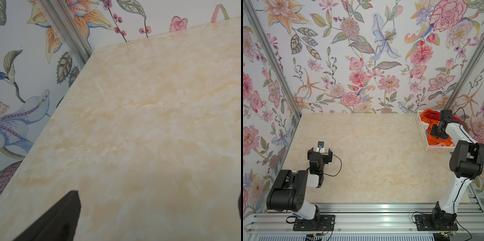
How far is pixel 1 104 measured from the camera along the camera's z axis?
336 mm

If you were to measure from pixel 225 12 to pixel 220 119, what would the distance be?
0.293 m

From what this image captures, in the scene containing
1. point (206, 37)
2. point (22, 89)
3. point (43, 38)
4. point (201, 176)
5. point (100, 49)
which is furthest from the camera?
point (100, 49)

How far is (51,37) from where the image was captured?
17.05 inches

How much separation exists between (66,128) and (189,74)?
0.767 ft

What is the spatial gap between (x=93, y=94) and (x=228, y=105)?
254 millimetres

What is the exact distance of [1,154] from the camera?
336 mm

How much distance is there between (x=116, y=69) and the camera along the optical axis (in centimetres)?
38.3

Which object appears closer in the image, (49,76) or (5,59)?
(5,59)

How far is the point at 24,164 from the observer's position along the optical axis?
0.300 metres

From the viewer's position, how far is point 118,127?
26.5 centimetres

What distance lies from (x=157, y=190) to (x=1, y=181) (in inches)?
10.76

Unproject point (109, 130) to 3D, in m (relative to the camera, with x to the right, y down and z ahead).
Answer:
(-0.013, 0.013, 0.269)

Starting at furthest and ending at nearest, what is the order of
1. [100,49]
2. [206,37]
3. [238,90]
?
[100,49] > [206,37] > [238,90]

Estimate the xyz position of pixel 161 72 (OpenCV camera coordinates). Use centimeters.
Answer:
(8.0, -8.7, 30.9)

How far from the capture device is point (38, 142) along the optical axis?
0.321m

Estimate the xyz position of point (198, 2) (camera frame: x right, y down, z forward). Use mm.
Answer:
(177, -254, 331)

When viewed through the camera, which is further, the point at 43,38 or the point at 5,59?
the point at 43,38

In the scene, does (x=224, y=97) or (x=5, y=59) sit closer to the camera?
(x=224, y=97)

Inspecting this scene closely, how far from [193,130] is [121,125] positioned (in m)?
0.111

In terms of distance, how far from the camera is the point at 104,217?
0.191m

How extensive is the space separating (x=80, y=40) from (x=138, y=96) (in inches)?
11.15

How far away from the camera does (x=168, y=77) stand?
29.2 cm
